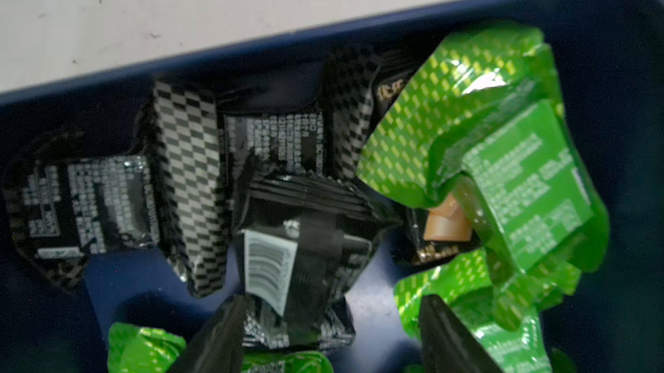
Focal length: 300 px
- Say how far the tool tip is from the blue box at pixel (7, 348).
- ~95 millimeters
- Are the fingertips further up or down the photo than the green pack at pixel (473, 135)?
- down
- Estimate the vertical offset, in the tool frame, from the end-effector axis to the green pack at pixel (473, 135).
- 49 millimeters up
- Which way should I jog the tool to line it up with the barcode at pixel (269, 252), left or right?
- left
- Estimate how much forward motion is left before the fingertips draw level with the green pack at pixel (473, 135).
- ~20 millimeters
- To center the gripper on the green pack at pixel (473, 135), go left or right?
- right
